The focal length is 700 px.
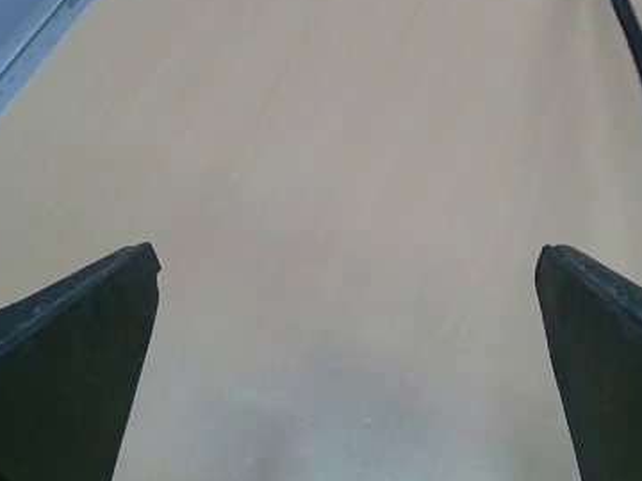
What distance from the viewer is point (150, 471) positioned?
0.697 feet

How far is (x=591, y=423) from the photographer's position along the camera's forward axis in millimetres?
117

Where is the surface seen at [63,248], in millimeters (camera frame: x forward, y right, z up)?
(252, -90, -2)

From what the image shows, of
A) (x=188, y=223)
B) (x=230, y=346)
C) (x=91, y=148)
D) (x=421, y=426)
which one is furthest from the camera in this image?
(x=91, y=148)

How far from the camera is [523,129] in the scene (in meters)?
0.253

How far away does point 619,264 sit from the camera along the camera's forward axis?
0.223 metres

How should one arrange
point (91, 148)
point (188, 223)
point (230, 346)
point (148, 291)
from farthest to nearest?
point (91, 148) → point (188, 223) → point (230, 346) → point (148, 291)

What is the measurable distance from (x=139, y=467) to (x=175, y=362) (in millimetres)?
32

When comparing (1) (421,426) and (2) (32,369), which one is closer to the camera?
(2) (32,369)

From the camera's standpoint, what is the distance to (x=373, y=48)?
0.280m

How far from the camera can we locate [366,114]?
0.264 metres

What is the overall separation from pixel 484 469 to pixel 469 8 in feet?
0.605

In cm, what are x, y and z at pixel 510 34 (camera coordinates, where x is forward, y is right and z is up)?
(27.5, 7.8, 8.4)

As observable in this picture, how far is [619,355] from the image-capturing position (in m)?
0.103

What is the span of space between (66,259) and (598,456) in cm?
19.2

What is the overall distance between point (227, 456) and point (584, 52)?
0.198 m

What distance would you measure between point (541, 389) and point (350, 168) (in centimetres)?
10.1

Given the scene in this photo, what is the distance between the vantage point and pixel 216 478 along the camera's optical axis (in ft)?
0.685

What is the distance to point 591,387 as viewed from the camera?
4.58 inches

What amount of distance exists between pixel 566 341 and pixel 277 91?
6.88 inches

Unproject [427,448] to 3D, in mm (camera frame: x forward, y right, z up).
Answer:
(205, 31, -60)

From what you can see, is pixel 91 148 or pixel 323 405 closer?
pixel 323 405

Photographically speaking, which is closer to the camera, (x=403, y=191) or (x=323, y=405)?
(x=323, y=405)
